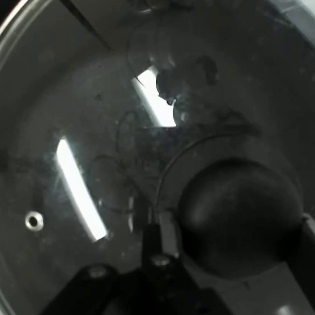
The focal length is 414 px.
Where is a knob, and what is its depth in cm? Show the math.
Location: (240, 195)
Opposite edges: (208, 271), (263, 167)
Size in pixels = √((263 - 208)² + (271 - 167)²) = 118 px
Physical size ≈ 4.5 cm
Depth = focal length × physical size / size in pixels = 414 × 4.5 / 118 = 15.8 cm
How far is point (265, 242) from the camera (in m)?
0.158
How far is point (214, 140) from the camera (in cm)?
17.5
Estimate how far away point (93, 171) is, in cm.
22.5
